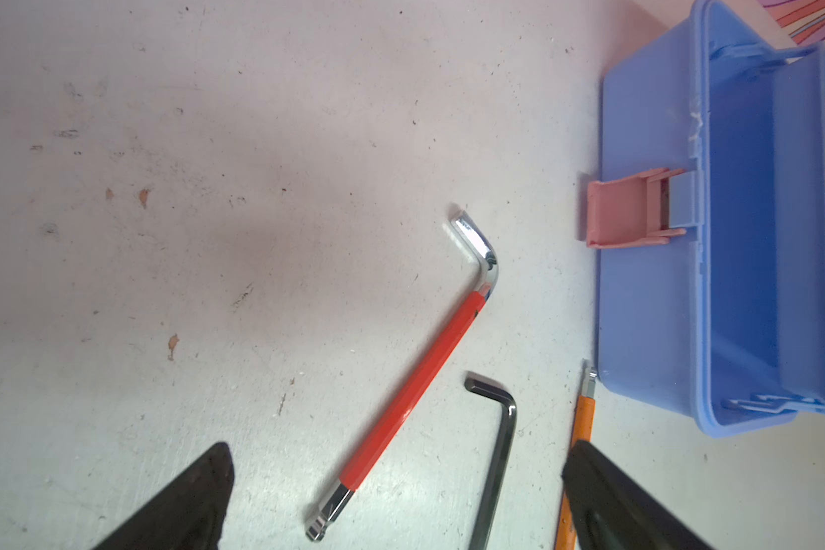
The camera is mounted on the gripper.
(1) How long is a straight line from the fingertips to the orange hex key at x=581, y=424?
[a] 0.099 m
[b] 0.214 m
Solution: b
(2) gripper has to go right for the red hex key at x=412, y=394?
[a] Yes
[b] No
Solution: a
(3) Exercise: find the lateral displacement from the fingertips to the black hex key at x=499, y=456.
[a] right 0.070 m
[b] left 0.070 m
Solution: a
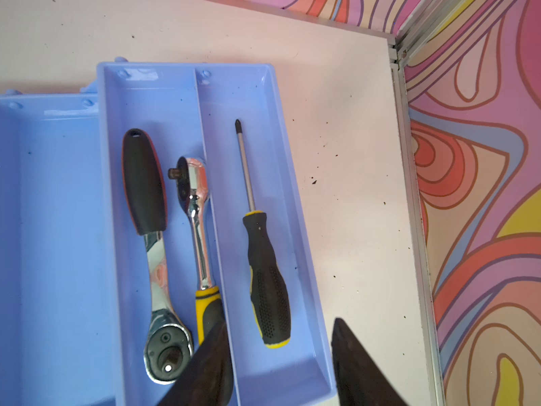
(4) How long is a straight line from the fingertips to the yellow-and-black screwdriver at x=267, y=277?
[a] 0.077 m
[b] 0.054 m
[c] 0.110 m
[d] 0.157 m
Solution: b
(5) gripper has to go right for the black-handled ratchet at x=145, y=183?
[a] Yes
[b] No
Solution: b
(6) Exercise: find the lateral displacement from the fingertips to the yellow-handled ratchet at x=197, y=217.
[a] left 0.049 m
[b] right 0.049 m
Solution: a
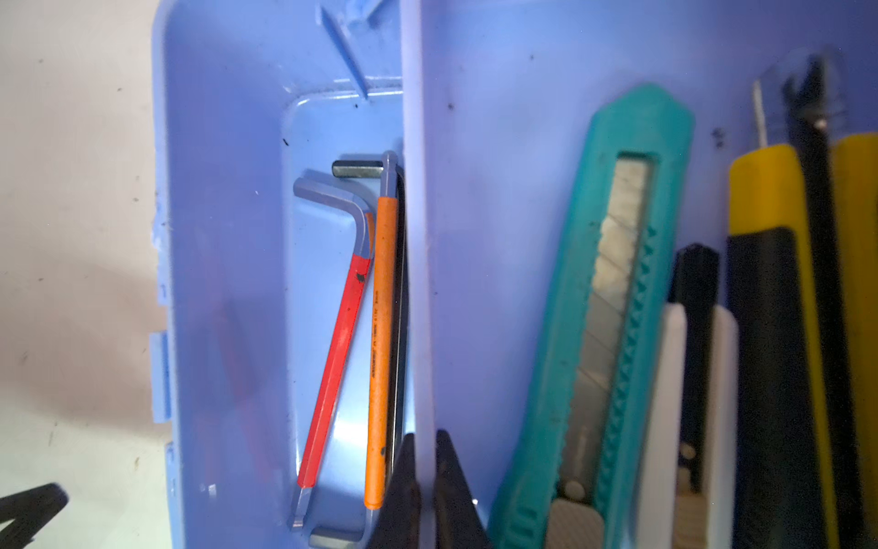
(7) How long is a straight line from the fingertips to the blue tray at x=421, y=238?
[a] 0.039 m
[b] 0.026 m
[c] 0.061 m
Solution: c
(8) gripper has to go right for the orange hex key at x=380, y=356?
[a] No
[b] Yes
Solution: a
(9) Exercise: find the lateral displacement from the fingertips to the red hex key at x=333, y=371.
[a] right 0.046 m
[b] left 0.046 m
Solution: b
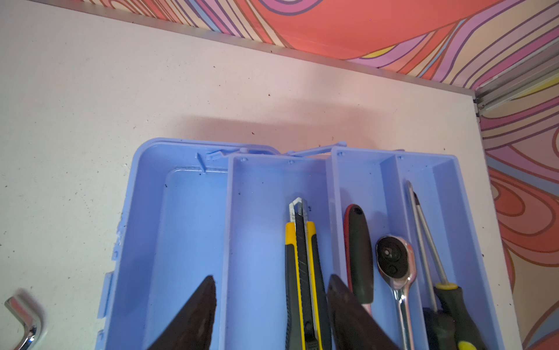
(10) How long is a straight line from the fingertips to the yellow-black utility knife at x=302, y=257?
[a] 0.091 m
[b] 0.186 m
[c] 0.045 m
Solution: a
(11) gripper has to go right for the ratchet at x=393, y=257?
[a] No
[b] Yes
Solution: b
